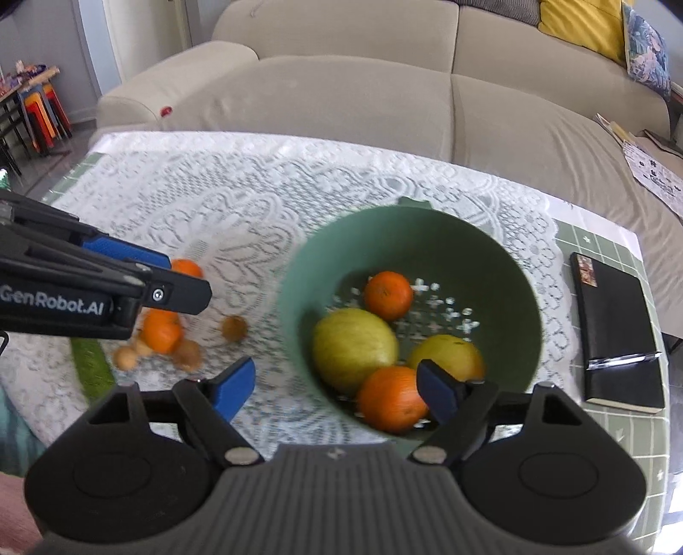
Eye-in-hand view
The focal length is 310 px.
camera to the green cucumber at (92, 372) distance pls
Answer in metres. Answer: 0.23 metres
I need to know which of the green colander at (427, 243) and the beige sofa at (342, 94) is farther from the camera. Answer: the beige sofa
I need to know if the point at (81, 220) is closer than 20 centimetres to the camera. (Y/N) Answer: N
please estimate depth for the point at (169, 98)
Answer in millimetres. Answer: 723 millimetres
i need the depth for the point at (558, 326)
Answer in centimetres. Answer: 29 centimetres
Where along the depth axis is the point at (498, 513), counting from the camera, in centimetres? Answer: 4 centimetres
